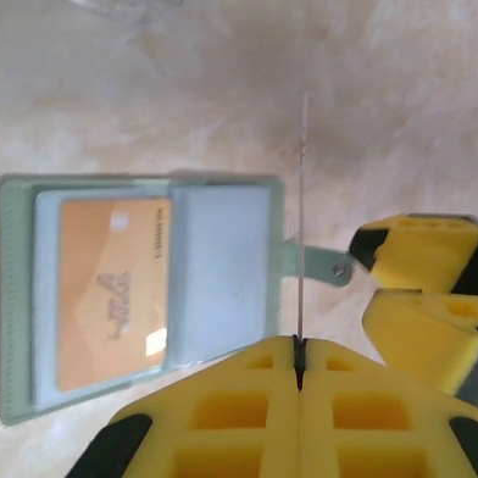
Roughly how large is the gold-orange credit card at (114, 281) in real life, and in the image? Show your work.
True size ≈ 8.6 cm
Opposite edges: (112, 377), (116, 199)
Size in the image = sqrt((116 - 112)^2 + (377 - 199)^2) = 178 px
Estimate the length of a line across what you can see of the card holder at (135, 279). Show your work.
True size ≈ 10.3 cm
Opposite edges: (145, 176), (148, 379)
Size in the image = sqrt((148 - 145)^2 + (379 - 176)^2) = 203 px
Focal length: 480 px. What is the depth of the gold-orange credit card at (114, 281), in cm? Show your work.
Depth = focal length * true size / size in the image = 480 * 8.6 / 178 = 23.2 cm
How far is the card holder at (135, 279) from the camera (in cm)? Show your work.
Depth = focal length * true size / size in the image = 480 * 10.3 / 203 = 24.4 cm
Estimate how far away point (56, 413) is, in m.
0.22
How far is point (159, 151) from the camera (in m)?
0.24
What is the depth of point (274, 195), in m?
0.30
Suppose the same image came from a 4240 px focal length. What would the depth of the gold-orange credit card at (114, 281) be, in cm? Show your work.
Depth = focal length * true size / size in the image = 4240 * 8.6 / 178 = 204.9 cm
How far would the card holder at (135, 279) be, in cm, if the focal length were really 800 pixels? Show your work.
Depth = focal length * true size / size in the image = 800 * 10.3 / 203 = 40.6 cm
